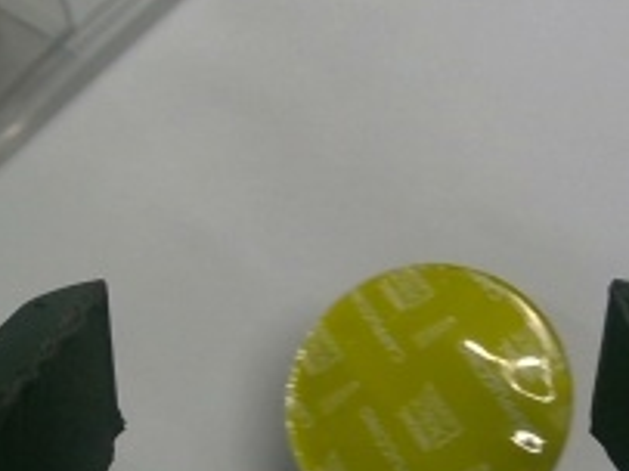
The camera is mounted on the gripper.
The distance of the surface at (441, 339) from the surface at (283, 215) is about 2.5 inches.
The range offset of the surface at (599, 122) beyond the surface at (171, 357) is 1.6 inches.
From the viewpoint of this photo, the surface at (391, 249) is 6.9 inches away.
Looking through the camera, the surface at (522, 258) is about 7.0 inches away.
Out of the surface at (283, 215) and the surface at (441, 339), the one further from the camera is the surface at (283, 215).
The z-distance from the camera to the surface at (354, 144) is 7.4 inches.
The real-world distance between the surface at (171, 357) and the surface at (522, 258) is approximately 3.6 inches.
